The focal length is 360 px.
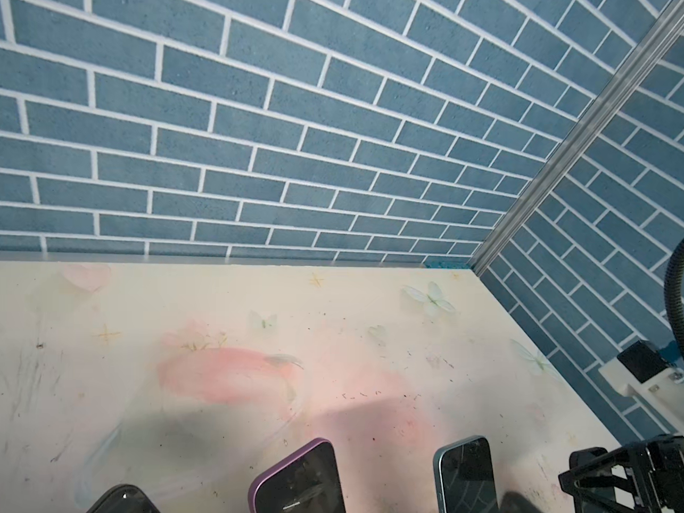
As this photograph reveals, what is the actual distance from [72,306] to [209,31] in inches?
12.83

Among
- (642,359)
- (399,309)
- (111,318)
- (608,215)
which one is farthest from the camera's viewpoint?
(608,215)

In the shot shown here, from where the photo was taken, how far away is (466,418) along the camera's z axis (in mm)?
526

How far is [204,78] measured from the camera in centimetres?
42.0

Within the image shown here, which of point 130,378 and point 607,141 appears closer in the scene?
point 130,378

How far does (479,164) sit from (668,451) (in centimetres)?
52.8

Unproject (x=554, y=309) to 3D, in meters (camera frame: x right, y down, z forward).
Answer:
(0.453, 0.114, 0.794)

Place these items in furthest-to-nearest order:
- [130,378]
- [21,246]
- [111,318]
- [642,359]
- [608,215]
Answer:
[608,215] > [21,246] > [111,318] > [130,378] > [642,359]

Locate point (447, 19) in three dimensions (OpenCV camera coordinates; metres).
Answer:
(0.130, -0.276, 0.504)

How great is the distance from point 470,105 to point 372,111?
0.177 metres

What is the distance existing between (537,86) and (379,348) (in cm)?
48.4

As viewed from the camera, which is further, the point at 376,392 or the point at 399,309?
the point at 399,309

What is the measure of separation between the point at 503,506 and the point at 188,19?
451 millimetres

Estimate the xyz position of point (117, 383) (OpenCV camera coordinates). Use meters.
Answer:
(-0.241, 0.128, 0.354)

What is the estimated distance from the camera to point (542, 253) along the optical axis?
82.7cm

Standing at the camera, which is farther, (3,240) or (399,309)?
(399,309)

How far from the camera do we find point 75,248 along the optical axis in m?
0.476

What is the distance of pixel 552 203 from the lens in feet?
2.689

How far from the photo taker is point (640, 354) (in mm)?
341

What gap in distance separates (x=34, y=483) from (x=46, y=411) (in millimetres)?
63

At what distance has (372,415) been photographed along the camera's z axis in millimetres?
460

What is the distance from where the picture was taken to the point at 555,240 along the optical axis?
2.646 ft

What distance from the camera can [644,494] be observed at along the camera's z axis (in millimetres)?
282
